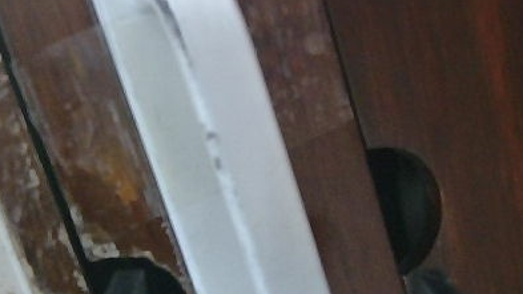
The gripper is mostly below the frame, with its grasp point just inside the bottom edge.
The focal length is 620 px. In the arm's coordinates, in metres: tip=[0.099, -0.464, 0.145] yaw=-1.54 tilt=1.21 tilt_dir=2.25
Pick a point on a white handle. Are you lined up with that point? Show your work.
White handle: at (173, 25)
Going straight down, the gripper lands at: (277, 284)
Offset right in the image ≈ -0.023 m
Offset up in the image ≈ 0.070 m
Image right, in the arm's axes = (cos(yaw), sin(yaw)) = (cos(-1.54), sin(-1.54)) = (0.031, -1.000)
Image up, in the arm's axes = (-sin(yaw), cos(yaw)) = (1.000, 0.031)
Move = offset right * image right + offset up * image up = -0.023 * (0.031, -1.000) + 0.070 * (1.000, 0.031) = (0.069, 0.025) m
New position = tip + move = (0.099, -0.464) + (0.069, 0.025) = (0.168, -0.439) m
Length of the move = sqrt(0.069^2 + 0.025^2) = 0.073 m
Lined up (within 0.02 m)? 0.073 >= 0.02, so no
